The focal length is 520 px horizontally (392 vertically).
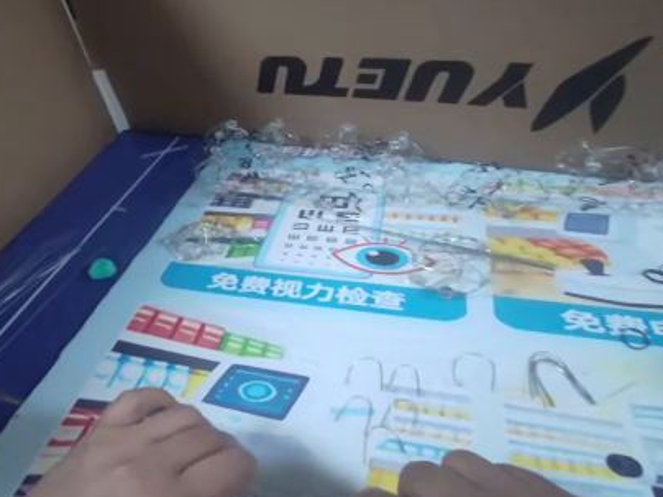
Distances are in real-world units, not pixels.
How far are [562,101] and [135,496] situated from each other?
540mm

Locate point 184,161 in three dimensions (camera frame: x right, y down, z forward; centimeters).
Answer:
(-18.6, -14.7, 62.9)

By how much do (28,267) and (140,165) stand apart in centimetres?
23.7

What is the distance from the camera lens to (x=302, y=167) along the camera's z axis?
571 mm

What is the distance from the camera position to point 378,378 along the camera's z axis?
363mm

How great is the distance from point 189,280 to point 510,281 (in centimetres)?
26.3

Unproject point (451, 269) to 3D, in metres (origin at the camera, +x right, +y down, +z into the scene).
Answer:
(0.094, 0.022, 0.454)

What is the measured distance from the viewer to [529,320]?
1.361 feet

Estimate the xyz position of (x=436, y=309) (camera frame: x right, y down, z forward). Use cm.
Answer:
(7.6, 6.2, 42.0)

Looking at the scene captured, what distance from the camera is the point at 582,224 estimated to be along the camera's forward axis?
51.6 centimetres

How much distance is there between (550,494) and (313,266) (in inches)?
10.94

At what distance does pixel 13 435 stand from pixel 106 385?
69 mm

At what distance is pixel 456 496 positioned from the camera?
0.223 m

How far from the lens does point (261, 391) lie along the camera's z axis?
35.0 cm

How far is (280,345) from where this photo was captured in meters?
0.383

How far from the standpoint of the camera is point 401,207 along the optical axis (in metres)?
0.535

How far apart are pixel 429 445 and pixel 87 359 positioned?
245mm

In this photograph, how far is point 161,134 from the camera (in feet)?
2.287
